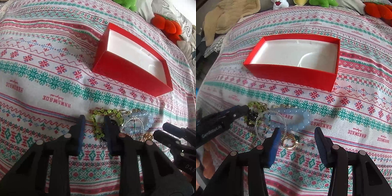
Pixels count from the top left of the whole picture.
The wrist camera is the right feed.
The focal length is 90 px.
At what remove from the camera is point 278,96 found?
17.6 cm

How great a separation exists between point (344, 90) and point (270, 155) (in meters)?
0.158

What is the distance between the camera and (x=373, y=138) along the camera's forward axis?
10.8cm

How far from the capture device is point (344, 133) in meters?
0.126

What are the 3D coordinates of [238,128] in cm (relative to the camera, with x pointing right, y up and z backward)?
(-12.3, -6.4, -17.1)

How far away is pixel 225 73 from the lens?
0.759 feet

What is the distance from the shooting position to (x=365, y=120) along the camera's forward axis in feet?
0.409

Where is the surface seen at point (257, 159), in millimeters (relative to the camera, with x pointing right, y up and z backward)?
(-30, -48, -58)

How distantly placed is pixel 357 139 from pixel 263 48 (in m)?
0.269

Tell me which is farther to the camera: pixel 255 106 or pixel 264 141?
pixel 255 106

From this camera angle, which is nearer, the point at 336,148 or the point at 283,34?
the point at 336,148

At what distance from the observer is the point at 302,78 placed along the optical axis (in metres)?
0.154

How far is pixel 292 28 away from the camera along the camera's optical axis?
24.4 cm

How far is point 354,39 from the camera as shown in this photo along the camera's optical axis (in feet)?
0.630

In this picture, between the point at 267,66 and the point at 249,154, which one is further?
the point at 267,66

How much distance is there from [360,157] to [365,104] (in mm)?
115

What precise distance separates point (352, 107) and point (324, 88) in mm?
61
